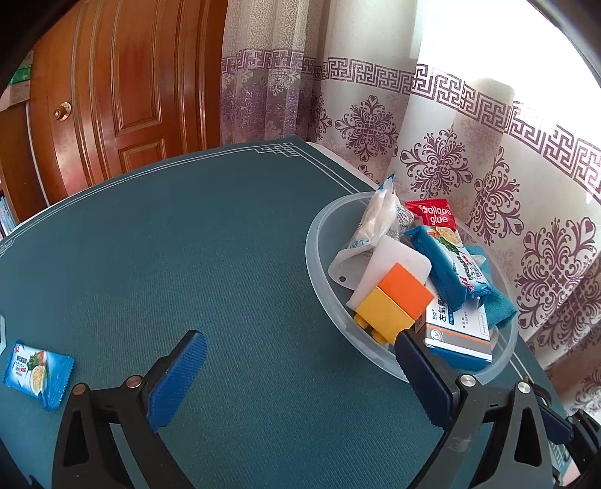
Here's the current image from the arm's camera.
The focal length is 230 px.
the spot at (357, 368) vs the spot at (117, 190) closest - the spot at (357, 368)
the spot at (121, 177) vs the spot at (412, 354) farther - the spot at (121, 177)
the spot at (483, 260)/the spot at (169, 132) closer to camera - the spot at (483, 260)
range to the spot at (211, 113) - 70 cm
